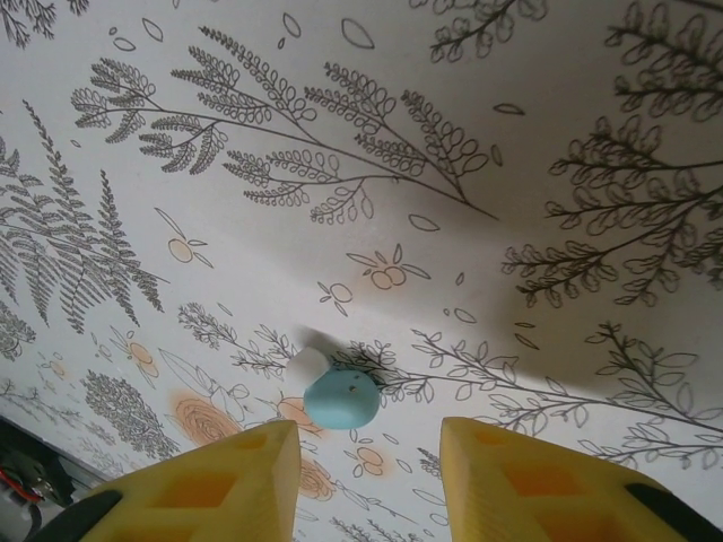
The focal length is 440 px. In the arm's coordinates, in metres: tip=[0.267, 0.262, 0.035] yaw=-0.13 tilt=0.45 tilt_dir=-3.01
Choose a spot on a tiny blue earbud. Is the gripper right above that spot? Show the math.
Tiny blue earbud: at (341, 398)
Going straight down, the gripper lands at: (410, 361)
Gap right in the image: about -0.015 m
Gap up in the image: about -0.009 m
Image right, in the arm's axes = (cos(yaw), sin(yaw)) = (cos(-0.13), sin(-0.13)) = (0.992, -0.130)
Image up, in the arm's axes = (-sin(yaw), cos(yaw)) = (0.130, 0.992)
Move = gap right * image right + gap up * image up = -0.015 * (0.992, -0.130) + (-0.009) * (0.130, 0.992) = (-0.016, -0.007) m
Target = tip + move = (0.267, 0.262) + (-0.016, -0.007) = (0.251, 0.255) m
Length of the move = sqrt((-0.016)^2 + (-0.007)^2) = 0.017 m
Lined up (within 0.02 m)? 0.017 < 0.02, so yes
